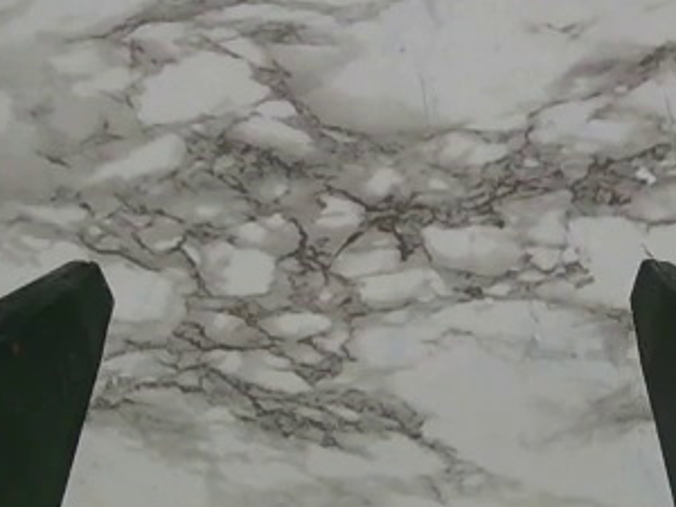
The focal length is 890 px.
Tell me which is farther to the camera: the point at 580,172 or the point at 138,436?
the point at 580,172

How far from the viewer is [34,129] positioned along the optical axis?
0.398m

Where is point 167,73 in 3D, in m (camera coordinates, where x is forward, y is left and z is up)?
(0.409, 0.078, 0.083)

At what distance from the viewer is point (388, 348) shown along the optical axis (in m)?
0.338

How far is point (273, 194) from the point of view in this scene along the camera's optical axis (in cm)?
37.4

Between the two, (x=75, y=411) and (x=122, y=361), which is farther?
(x=122, y=361)

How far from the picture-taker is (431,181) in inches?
14.67

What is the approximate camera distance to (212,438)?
1.073 feet

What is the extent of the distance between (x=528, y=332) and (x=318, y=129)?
0.420 feet

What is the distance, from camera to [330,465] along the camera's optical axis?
32.0cm

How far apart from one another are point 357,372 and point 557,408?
7.5 cm

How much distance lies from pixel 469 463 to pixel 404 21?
0.692 feet

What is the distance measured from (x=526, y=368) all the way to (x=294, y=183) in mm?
123

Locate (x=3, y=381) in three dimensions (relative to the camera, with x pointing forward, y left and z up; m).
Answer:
(0.117, 0.042, -0.016)

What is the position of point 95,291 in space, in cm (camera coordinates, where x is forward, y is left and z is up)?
(15.2, 4.0, -0.6)

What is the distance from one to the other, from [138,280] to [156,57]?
11.6cm

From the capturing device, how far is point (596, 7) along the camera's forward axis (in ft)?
1.357

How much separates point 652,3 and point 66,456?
14.55 inches

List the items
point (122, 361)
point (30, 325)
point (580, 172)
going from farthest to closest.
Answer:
point (580, 172) → point (122, 361) → point (30, 325)

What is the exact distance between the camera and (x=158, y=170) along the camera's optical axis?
1.259 feet

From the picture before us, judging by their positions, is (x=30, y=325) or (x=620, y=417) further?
(x=620, y=417)

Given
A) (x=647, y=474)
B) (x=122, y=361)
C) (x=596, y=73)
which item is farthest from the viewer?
(x=596, y=73)

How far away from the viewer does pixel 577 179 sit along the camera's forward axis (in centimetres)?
36.8
